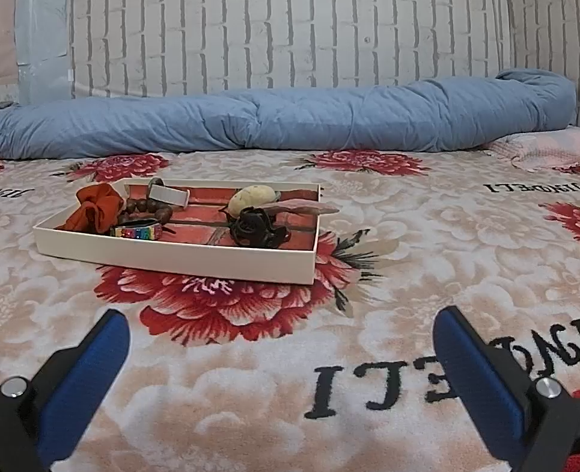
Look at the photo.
**Question:** need distance the surface at x=149, y=377 to the surface at x=39, y=277
(a) 0.102 meters (b) 0.210 meters (c) 0.049 meters
**Answer:** (b) 0.210 meters

**Question:** need distance the surface at x=324, y=12 to the surface at x=180, y=67
(a) 0.904 meters (b) 1.402 meters (c) 2.175 meters (d) 0.583 meters
**Answer:** (d) 0.583 meters

**Question:** need distance the surface at x=251, y=245 to the surface at x=336, y=359
(a) 0.084 meters (b) 0.177 meters (c) 0.019 meters (d) 0.040 meters
**Answer:** (b) 0.177 meters

**Question:** Give me the range from the camera to the surface at x=561, y=351.
(a) 0.224 meters (b) 0.124 meters (c) 0.038 meters (d) 0.069 meters
**Answer:** (a) 0.224 meters

**Question:** Compared with the surface at x=336, y=359, is the surface at x=180, y=67 closer to the camera?
(a) Yes (b) No
**Answer:** (b) No

**Question:** Say the depth of the surface at x=39, y=277.
(a) 0.335 meters (b) 0.216 meters (c) 0.140 meters (d) 0.518 meters
**Answer:** (a) 0.335 meters

**Question:** Give me the range from the camera to the surface at x=324, y=12.
(a) 1.183 meters (b) 2.206 meters
**Answer:** (a) 1.183 meters

